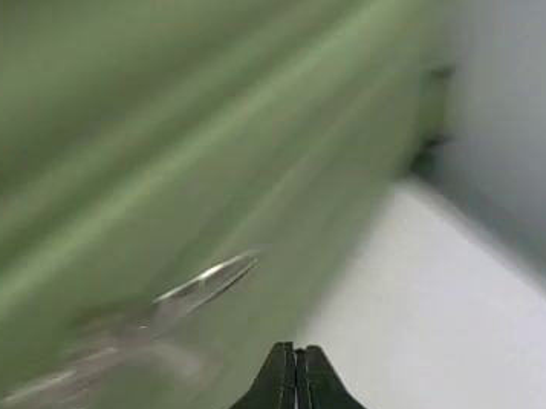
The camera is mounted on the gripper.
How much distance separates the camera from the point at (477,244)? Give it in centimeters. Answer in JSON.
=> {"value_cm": 34.4}
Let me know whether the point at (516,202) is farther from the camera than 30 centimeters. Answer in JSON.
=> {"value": true}
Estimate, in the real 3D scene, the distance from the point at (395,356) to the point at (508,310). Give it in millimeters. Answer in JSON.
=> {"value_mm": 69}
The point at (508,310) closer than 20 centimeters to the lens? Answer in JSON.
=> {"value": false}
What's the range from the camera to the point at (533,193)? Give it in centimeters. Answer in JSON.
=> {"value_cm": 37.0}
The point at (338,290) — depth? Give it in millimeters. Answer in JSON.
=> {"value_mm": 317}
